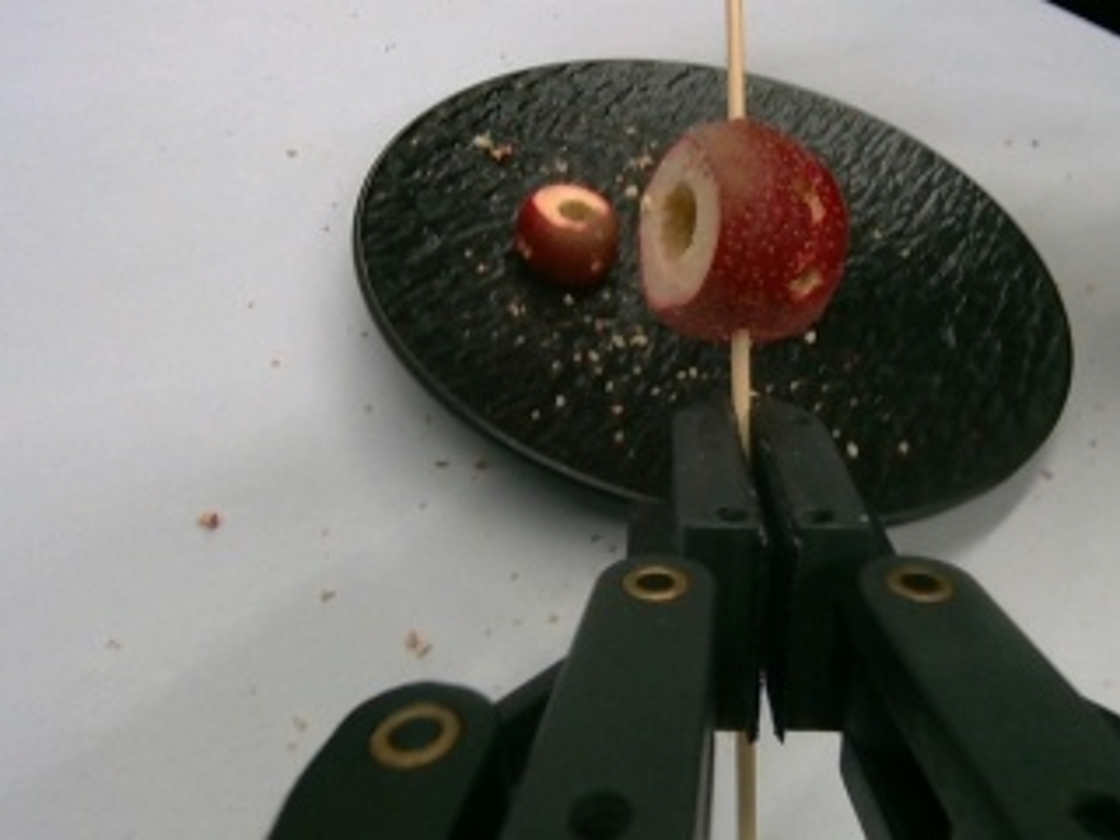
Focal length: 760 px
Input: Looking at this photo directly, which side of the picture is the cored red fruit @ [740, 201] on, right or left?
Output: right
Input: The round black plate @ [932, 365] sits toward which compass direction, west or east, if this photo was taken with the camera level and looking south?
Output: west
